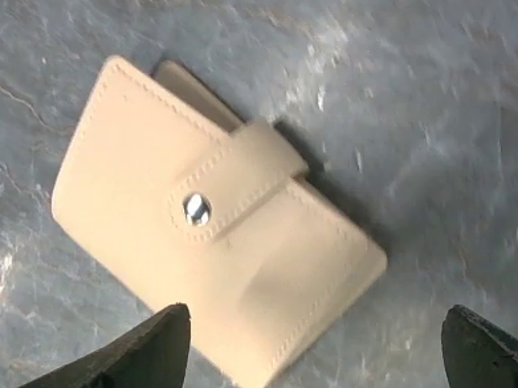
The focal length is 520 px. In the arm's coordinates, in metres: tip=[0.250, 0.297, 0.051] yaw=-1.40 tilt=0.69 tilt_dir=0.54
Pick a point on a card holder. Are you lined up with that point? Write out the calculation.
Card holder: at (211, 240)
Going straight down, the gripper lands at: (336, 288)
Gap right in the picture ≈ -0.041 m
Gap up in the picture ≈ 0.016 m
Picture right, in the arm's axes = (cos(yaw), sin(yaw)) = (cos(-1.40), sin(-1.40)) = (0.170, -0.985)
Picture up, in the arm's axes = (-sin(yaw), cos(yaw)) = (0.985, 0.170)
Move = gap right · picture right + gap up · picture up = -0.041 · (0.170, -0.985) + 0.016 · (0.985, 0.170) = (0.009, 0.043) m
Goal = tip + move = (0.250, 0.297) + (0.009, 0.043) = (0.259, 0.340) m
Length of the move = √(0.009² + 0.043²) = 0.044 m
Lined up (within 0.02 m)? 0.044 ≥ 0.02, so no
